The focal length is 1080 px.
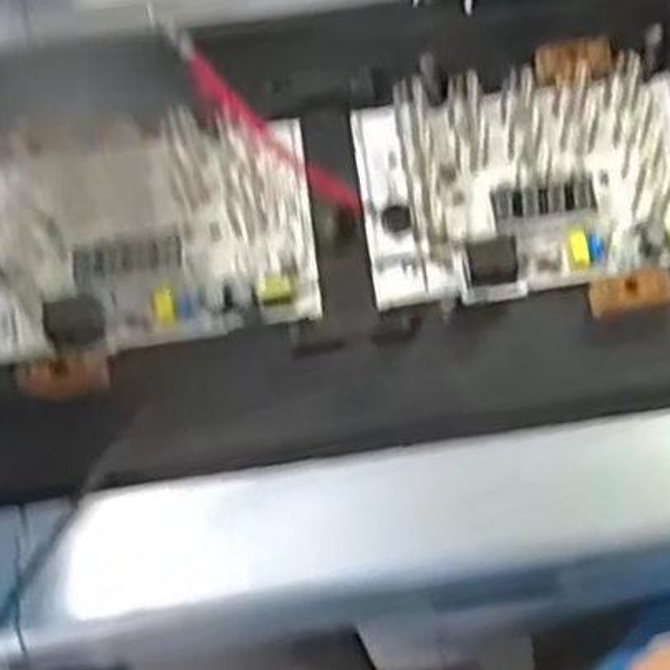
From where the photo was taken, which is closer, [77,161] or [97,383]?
[97,383]

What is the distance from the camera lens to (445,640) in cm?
53.3

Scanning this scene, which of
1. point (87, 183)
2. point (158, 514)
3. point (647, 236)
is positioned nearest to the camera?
point (647, 236)

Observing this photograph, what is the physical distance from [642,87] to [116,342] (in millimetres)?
237

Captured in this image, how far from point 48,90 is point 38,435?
0.150 metres

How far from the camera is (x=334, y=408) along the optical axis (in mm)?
411

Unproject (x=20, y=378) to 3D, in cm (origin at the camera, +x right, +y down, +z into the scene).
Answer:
(-11.3, 1.6, 40.9)

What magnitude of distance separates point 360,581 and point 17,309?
20.9 centimetres

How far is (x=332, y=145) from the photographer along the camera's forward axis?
452 mm

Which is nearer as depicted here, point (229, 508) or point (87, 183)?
point (87, 183)

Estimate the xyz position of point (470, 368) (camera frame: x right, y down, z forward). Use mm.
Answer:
(52, 13, 410)

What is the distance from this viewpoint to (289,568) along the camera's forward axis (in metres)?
0.522

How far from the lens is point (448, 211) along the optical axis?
1.422ft

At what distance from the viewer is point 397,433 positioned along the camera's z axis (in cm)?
41.0

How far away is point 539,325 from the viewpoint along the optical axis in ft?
1.349

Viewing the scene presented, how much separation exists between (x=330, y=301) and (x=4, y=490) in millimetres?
138

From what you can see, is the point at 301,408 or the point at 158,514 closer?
the point at 301,408

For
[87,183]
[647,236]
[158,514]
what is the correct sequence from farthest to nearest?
1. [158,514]
2. [87,183]
3. [647,236]

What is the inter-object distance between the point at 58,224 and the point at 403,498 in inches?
7.98

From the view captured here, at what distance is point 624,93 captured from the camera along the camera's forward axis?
17.04 inches

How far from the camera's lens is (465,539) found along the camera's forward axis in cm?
52.3

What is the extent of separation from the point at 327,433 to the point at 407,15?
0.187 m

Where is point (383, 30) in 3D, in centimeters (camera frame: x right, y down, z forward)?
(2.2, -13.0, 46.4)
